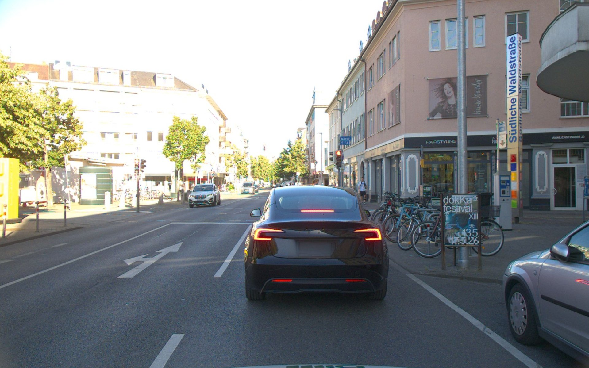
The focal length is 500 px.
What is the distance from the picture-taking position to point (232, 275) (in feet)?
26.9

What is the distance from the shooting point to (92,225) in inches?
787

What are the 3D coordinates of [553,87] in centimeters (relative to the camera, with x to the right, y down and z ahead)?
(638, -225, 1244)

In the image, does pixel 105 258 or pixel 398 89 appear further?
pixel 398 89

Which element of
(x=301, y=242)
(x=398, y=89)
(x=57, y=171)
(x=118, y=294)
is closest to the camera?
(x=301, y=242)

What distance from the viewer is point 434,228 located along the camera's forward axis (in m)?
10.1

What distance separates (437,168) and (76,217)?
68.7 ft

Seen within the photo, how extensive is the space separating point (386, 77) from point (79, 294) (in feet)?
91.2

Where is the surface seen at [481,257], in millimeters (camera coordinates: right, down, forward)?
(3607, 1445, 9811)

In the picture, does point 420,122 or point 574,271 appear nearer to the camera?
point 574,271

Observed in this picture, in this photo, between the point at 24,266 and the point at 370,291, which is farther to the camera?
the point at 24,266

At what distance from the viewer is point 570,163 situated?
24955 millimetres

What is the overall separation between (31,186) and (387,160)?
2689 cm

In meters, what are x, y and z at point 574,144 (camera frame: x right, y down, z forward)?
(13.75, -1.74, 24.78)

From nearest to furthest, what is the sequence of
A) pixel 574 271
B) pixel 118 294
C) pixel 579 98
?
pixel 574 271
pixel 118 294
pixel 579 98

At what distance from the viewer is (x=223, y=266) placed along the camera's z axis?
29.4 feet

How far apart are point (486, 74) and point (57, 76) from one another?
2809 inches

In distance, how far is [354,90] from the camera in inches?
1790

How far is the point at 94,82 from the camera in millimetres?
78884

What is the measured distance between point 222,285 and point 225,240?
231 inches

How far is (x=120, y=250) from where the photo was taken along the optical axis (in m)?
11.6

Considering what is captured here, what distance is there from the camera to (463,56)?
8532 mm

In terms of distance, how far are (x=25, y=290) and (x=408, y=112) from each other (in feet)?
75.7
